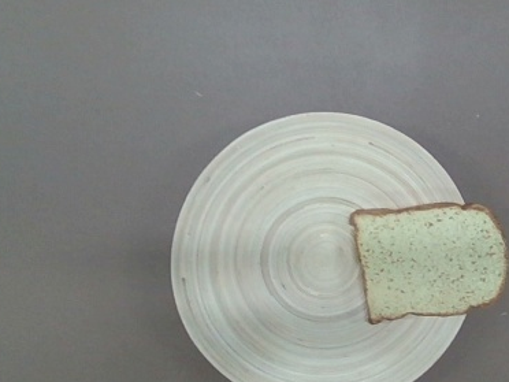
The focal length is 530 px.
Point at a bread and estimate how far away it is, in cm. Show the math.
Position in the image: (434, 259)
Opposite edges: (362, 266), (506, 253)
Span in pixels = √((506 − 362)² + (266 − 253)²) = 145 px
Actual span ≈ 13.8 cm
Depth = focal length × actual span ÷ span in pixels = 530 × 13.8 ÷ 145 = 50.4 cm
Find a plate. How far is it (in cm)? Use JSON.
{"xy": [267, 286], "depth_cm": 54.6}
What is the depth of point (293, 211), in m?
0.537
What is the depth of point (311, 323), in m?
0.552
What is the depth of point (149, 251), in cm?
55.2
